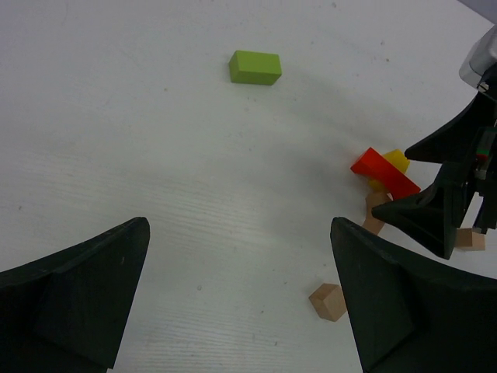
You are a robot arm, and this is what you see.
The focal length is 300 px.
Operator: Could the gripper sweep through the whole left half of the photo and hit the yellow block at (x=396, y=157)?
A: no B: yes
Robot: A
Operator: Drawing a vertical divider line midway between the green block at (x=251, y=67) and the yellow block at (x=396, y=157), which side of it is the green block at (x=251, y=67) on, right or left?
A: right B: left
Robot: B
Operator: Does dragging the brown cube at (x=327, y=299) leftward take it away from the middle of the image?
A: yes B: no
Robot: B
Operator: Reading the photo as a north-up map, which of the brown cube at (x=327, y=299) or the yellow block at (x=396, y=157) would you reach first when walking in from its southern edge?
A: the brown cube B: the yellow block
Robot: A
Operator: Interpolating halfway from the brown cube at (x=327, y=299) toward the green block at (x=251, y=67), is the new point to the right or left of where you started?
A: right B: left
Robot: B
